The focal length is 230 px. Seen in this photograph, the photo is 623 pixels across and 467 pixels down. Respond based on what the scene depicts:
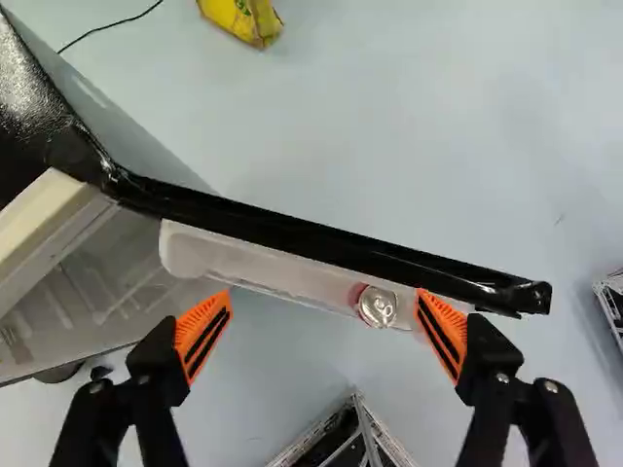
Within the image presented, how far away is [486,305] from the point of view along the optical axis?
23.4 cm

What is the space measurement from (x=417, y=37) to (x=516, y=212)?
1057mm

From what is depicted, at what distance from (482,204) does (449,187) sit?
17.1 centimetres

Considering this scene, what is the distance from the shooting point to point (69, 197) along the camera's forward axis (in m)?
0.244

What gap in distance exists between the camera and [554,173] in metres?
1.102

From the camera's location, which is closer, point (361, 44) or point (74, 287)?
point (74, 287)

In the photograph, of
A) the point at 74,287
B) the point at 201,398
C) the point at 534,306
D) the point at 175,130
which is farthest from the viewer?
the point at 175,130

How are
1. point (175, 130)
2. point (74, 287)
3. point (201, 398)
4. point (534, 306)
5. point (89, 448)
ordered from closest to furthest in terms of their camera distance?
point (89, 448) < point (534, 306) < point (74, 287) < point (201, 398) < point (175, 130)

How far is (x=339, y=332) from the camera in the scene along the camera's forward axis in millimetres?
989

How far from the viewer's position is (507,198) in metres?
1.082

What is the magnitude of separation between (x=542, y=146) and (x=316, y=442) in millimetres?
1674

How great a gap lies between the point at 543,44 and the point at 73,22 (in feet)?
8.906

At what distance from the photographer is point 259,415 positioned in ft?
3.085

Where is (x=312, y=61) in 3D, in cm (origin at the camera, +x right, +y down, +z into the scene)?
(-4.0, -95.3, 120.7)

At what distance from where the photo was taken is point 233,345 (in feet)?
3.228

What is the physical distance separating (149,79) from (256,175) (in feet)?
2.670

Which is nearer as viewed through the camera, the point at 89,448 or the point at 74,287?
the point at 89,448

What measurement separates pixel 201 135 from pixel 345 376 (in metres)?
1.298

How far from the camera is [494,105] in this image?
116.2 cm

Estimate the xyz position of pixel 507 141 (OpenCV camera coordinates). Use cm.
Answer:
(92.2, -50.5, 113.0)

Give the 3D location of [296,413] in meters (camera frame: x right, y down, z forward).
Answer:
(-0.098, 0.687, 0.941)

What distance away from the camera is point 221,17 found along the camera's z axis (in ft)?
3.873
